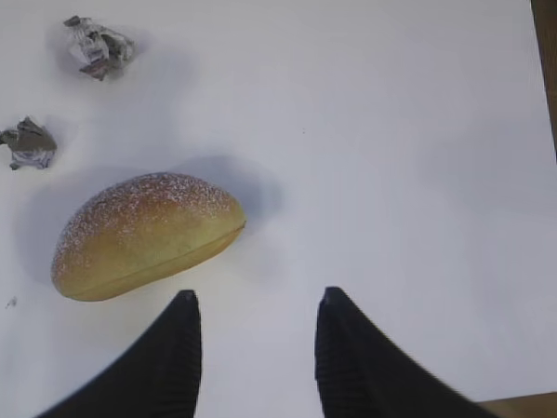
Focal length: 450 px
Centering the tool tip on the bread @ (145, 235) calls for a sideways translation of six centimetres to the left.
